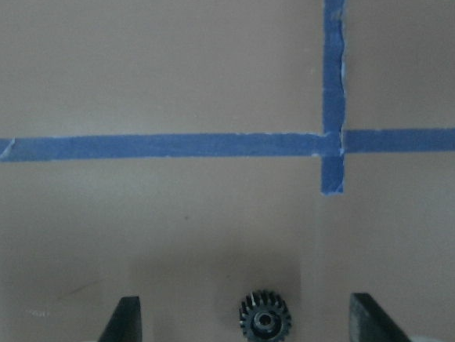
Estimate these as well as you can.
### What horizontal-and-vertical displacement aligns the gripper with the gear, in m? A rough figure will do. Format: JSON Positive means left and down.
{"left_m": -0.01, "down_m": 0.00}

